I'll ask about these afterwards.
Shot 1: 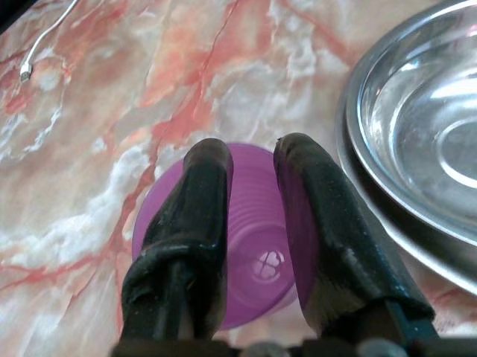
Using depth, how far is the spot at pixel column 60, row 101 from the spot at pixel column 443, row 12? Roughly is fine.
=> 40cm.
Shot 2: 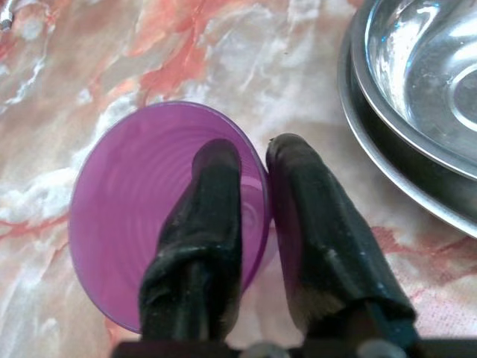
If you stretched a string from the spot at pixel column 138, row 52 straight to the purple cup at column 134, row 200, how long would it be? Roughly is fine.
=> 18cm.
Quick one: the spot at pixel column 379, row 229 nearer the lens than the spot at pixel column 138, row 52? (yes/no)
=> Yes.
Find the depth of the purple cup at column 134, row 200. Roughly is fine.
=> 15cm.
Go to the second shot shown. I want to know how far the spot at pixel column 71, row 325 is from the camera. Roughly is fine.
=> 19cm.
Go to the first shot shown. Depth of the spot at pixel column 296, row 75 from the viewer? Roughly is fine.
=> 24cm.
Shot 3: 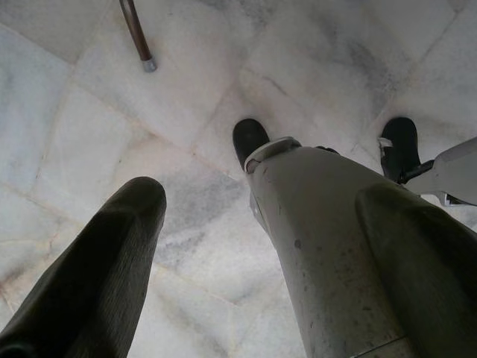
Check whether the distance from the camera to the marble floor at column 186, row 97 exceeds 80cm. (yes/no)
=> No.
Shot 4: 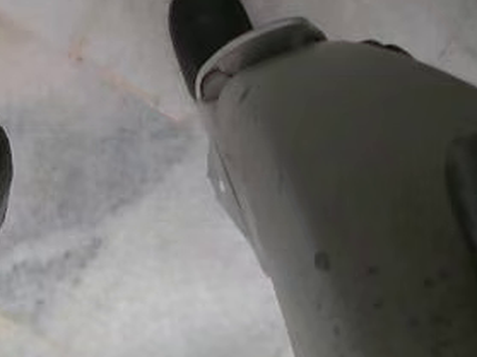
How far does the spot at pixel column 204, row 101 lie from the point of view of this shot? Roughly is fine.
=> 32cm.
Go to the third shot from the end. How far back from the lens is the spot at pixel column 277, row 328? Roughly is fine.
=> 15cm.
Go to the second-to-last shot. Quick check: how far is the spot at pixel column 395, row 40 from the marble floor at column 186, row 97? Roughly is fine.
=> 41cm.
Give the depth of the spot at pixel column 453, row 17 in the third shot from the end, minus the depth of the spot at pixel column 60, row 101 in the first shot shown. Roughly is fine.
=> -23cm.
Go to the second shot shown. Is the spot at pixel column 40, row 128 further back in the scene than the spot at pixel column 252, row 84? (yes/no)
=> Yes.
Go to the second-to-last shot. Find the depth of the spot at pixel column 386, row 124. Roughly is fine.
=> 59cm.
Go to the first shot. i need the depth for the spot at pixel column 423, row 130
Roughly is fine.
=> 17cm.
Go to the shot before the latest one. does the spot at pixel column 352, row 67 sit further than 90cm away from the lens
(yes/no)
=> No.
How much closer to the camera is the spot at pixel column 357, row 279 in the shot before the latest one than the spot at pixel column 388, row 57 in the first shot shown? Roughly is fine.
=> 7cm.
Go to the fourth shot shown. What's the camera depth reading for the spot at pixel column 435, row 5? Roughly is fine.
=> 59cm.
